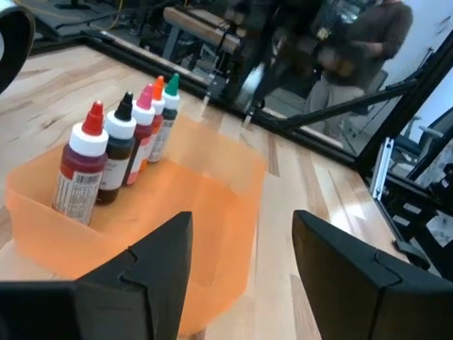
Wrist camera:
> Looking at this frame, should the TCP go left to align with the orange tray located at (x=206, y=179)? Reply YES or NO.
YES
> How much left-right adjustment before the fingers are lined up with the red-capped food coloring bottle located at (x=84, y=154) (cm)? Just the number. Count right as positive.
-11.4
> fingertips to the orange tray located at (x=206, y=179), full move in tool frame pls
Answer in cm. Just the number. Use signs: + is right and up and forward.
(-2.7, -10.7, 32.0)
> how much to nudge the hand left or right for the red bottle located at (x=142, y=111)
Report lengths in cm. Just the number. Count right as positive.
-8.6
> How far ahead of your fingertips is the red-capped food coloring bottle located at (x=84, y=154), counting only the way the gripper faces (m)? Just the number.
0.130
